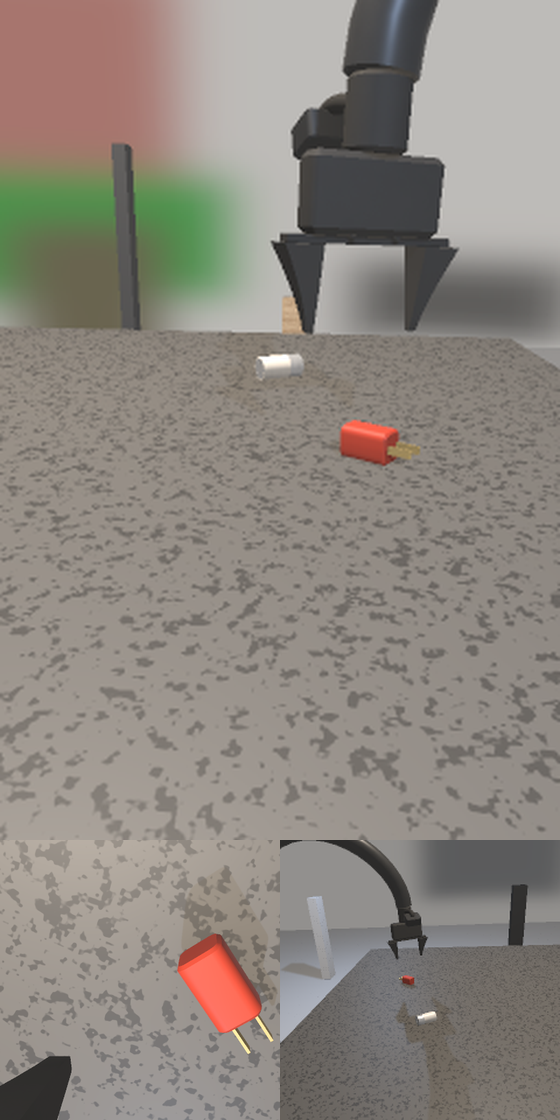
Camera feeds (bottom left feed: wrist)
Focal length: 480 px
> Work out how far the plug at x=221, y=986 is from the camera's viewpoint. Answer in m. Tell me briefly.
The plug at x=221, y=986 sits 0.208 metres from the camera.
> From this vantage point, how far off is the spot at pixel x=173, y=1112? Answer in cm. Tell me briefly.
The z-distance from the camera to the spot at pixel x=173, y=1112 is 26.6 centimetres.
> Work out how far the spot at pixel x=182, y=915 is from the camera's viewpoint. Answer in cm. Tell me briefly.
The z-distance from the camera to the spot at pixel x=182, y=915 is 22.5 centimetres.
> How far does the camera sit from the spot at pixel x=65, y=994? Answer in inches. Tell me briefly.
The distance from the camera to the spot at pixel x=65, y=994 is 9.8 inches.
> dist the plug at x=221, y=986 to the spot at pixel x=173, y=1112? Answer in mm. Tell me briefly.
The 3D distance between the plug at x=221, y=986 and the spot at pixel x=173, y=1112 comes to 93 millimetres.
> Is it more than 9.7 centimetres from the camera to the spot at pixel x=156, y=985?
yes
